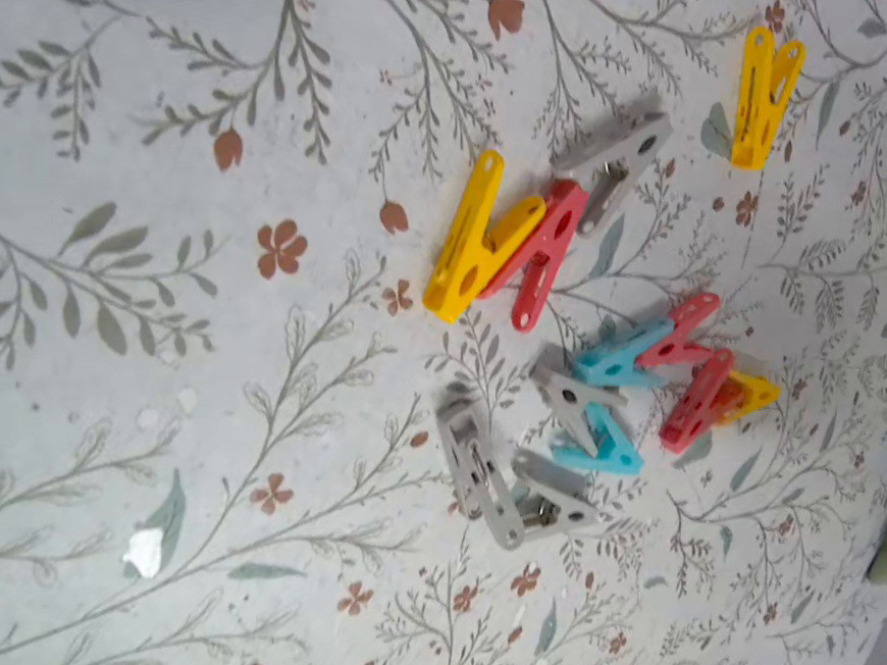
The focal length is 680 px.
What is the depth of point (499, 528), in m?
0.266
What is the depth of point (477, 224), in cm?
23.3
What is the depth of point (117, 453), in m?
0.198
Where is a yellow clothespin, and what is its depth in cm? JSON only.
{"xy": [772, 68], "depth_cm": 31.6}
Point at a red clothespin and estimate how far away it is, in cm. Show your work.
Pixel: (676, 349)
Endpoints: (667, 366), (717, 294)
Span in the image = sqrt((717 - 667)^2 + (366 - 294)^2) = 88 px
Physical span: about 4.3 cm
Distance from the camera = focal length * physical span / span in the image = 680 * 4.3 / 88 = 33.2 cm
